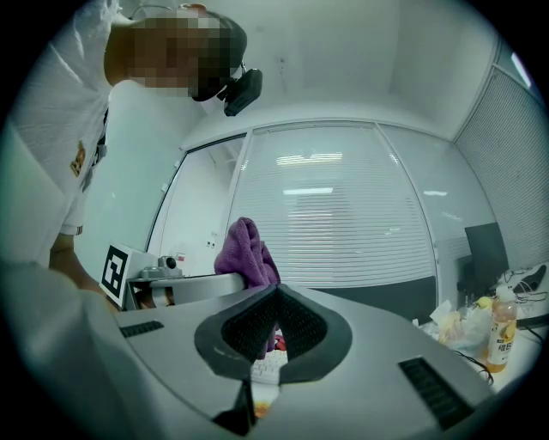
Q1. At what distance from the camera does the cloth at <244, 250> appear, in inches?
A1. 4.6

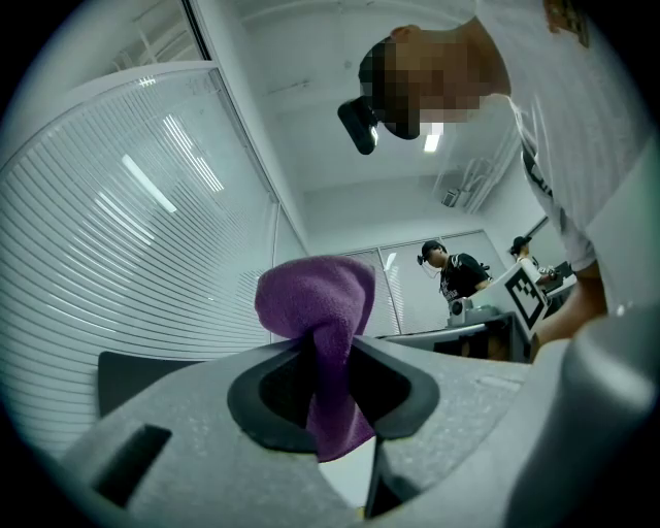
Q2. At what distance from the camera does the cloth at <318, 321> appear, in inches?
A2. 3.6

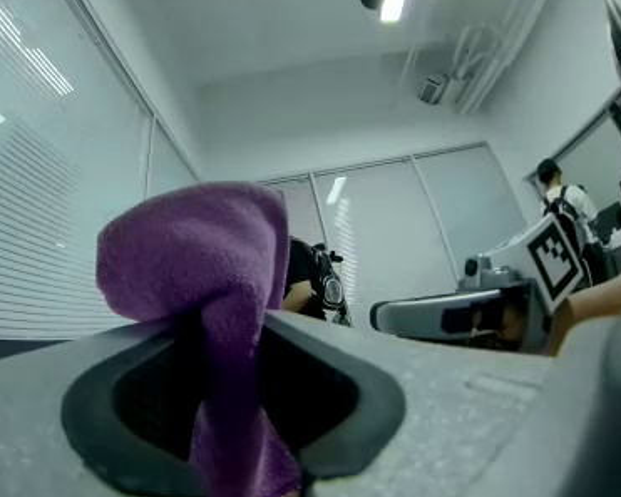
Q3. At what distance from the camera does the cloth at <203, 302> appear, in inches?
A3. 3.5

